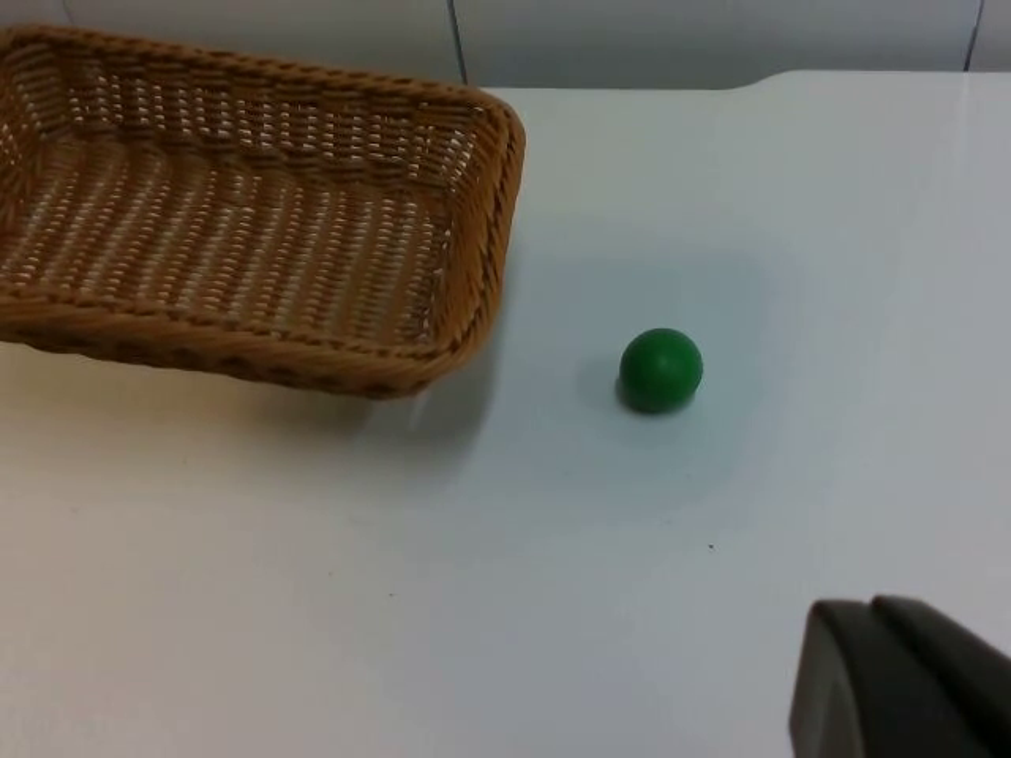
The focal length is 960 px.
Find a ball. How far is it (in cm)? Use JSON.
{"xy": [662, 371], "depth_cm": 49.7}
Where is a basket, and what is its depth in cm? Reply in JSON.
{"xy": [239, 221], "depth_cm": 60.0}
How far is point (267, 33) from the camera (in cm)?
86.8
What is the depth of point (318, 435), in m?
0.544
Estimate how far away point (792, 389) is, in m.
0.526
